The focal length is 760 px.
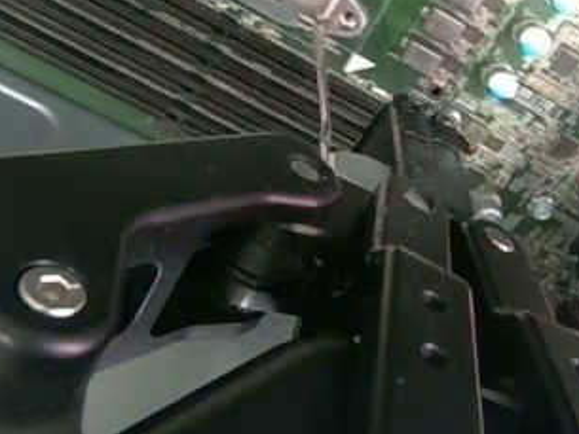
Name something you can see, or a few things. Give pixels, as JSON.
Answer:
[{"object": "thin wire locking lever", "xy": [321, 69]}]

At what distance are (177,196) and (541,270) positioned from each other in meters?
0.179

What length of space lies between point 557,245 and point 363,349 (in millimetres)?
171

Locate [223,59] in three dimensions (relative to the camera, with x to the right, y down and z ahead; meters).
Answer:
(-0.018, -0.044, 0.212)

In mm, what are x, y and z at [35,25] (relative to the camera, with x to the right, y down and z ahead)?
(-70, -53, 213)

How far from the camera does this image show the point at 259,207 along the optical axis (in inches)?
3.97

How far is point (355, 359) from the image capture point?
0.085 m

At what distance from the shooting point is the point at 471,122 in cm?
21.4

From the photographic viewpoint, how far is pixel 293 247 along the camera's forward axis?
0.355 ft

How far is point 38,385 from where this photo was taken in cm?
7.0

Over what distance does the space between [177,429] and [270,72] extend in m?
0.156

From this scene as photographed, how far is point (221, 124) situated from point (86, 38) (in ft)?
0.144

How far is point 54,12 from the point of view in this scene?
0.685 feet

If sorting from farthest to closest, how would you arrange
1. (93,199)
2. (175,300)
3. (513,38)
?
1. (513,38)
2. (175,300)
3. (93,199)

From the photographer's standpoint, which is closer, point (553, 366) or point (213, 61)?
point (553, 366)

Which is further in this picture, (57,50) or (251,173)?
(57,50)

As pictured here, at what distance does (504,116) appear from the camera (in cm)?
21.4

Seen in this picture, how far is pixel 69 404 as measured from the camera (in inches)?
2.91
